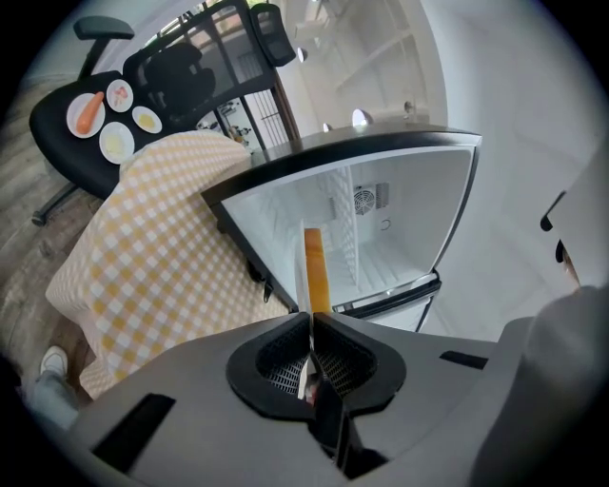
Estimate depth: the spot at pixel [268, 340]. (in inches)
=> 2.7 inches.
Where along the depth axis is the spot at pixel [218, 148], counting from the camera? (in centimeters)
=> 27.5 centimeters.
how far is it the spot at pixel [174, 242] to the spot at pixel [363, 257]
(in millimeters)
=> 499 millimeters.
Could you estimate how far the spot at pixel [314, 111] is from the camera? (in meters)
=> 3.661 meters.
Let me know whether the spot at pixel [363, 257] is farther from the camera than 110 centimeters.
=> Nope.
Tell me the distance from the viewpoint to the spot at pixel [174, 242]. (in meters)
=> 0.137 meters.
